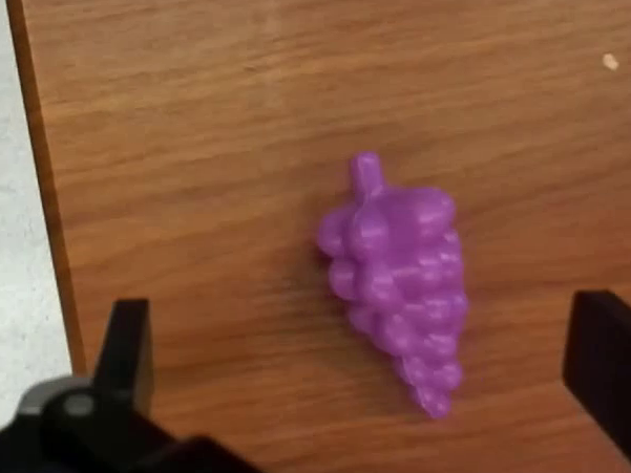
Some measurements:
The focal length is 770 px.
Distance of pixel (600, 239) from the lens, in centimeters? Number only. 26.7
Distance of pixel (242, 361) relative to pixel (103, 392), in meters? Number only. 0.139
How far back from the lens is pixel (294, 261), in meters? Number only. 0.255
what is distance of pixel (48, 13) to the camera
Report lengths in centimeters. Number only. 24.3
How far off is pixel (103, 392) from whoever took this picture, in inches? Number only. 4.6
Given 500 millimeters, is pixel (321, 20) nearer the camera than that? yep
